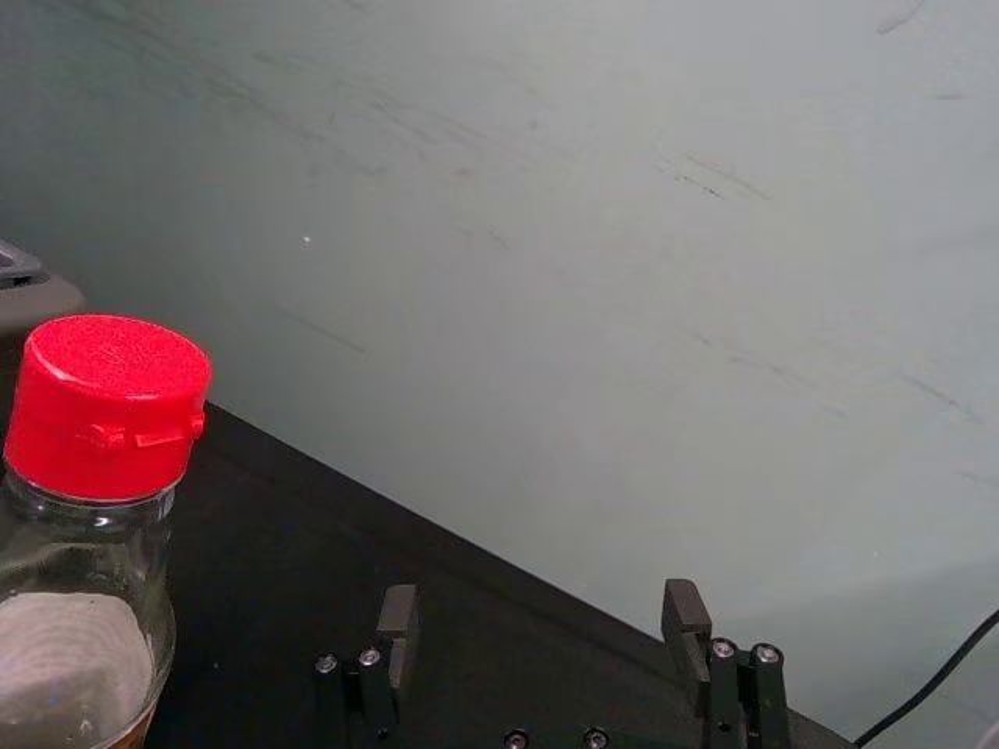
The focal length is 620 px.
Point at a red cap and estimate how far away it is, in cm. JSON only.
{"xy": [110, 398], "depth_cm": 10.6}
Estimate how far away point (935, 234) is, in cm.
53.0
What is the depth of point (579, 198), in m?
0.589
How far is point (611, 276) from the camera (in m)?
0.604
